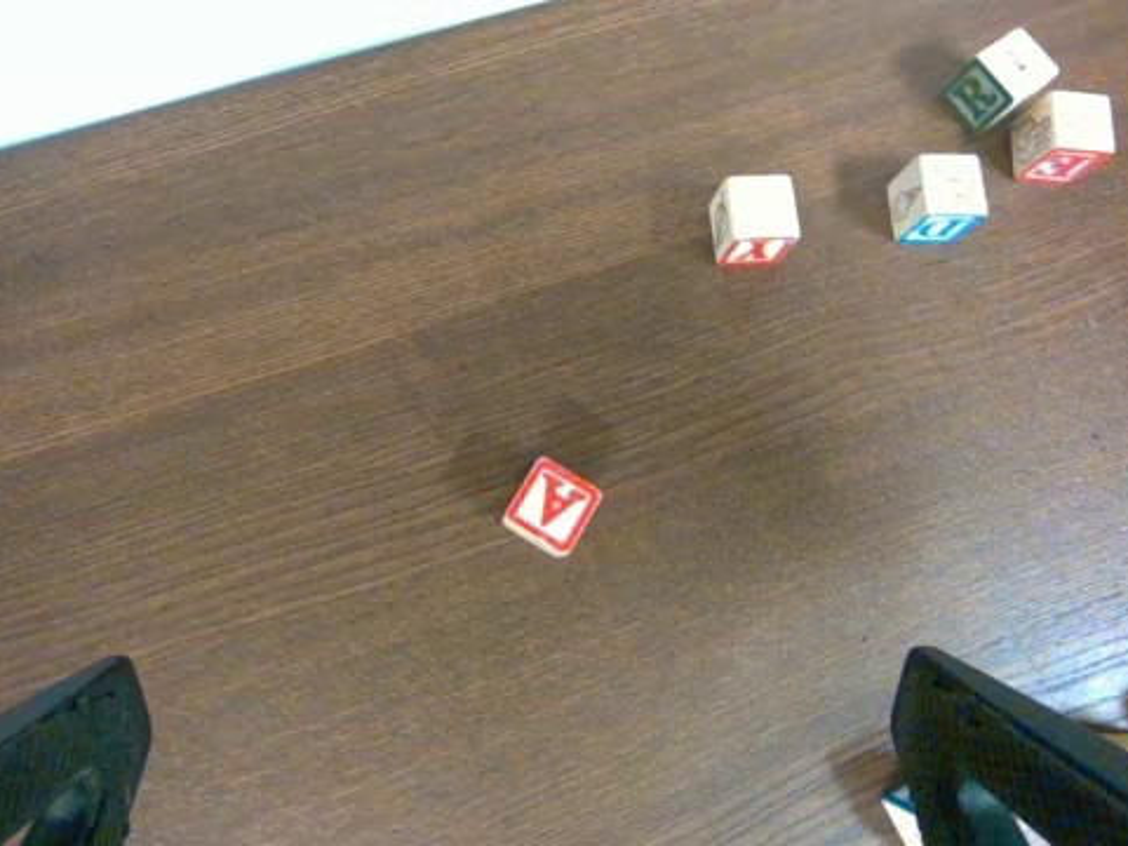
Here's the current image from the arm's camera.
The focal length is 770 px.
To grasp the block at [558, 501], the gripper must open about thirty millimetres.
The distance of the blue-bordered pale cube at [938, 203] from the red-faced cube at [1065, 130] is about seventy-nine millimetres.
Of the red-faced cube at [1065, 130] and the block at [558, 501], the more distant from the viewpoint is the red-faced cube.
